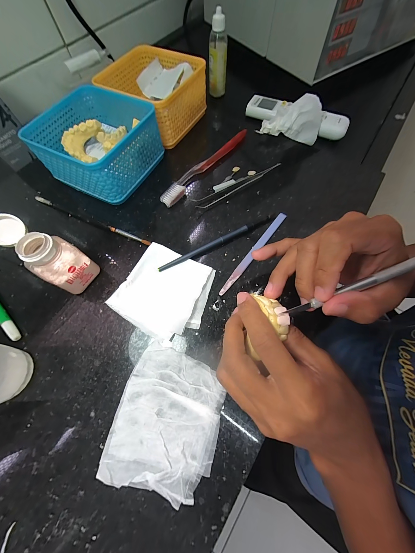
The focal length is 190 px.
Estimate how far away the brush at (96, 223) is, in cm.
25.8
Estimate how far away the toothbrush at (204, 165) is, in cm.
28.9
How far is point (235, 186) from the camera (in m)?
0.268
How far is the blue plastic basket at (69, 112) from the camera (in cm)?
27.3
